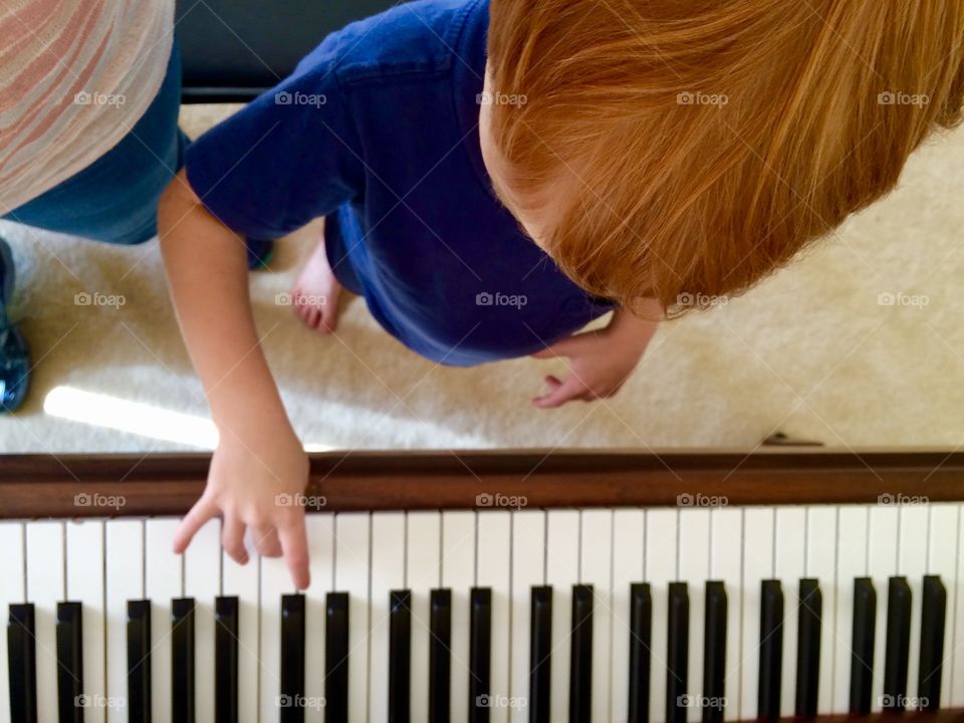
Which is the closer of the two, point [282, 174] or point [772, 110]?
Point [772, 110].

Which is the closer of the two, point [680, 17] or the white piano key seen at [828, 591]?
Point [680, 17].

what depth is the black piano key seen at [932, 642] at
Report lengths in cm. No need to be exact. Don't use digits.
Seventy centimetres.

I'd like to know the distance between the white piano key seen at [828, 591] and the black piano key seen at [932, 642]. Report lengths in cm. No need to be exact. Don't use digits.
Eight centimetres.

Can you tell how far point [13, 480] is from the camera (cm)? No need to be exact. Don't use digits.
Sixty-three centimetres.

